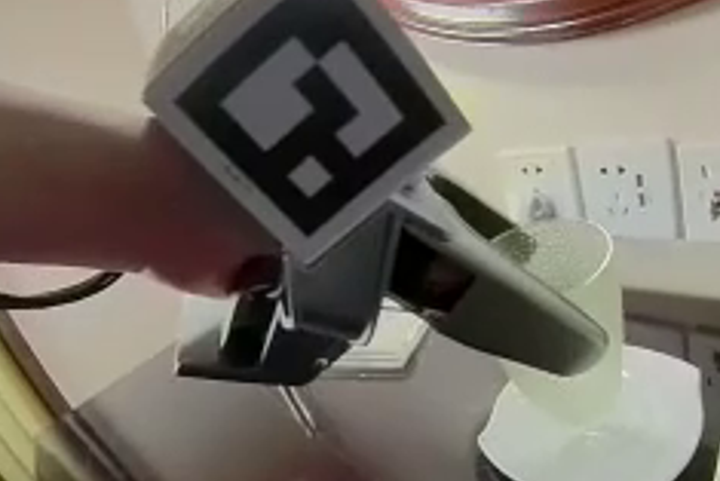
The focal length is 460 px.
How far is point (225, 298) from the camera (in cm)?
17.8
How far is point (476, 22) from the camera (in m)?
0.392
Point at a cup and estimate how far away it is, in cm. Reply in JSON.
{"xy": [571, 252], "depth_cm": 23.7}
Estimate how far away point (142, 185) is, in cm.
12.6
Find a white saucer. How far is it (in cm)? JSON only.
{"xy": [620, 461], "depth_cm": 25.6}
